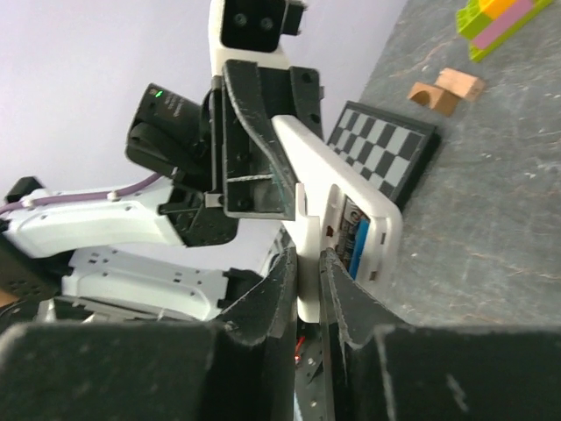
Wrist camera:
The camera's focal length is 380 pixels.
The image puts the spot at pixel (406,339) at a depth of 3.4 centimeters.
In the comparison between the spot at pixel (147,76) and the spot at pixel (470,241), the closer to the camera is the spot at pixel (470,241).
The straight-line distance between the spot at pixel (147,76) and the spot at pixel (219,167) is 55.2 centimeters.
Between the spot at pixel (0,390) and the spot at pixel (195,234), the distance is 35.7 centimeters.
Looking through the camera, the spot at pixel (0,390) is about 3.3 centimeters away.
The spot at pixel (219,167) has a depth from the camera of 26.0 centimeters.
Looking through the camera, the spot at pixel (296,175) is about 19.4 centimeters away.
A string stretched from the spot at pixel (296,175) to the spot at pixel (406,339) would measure 16.3 centimeters.
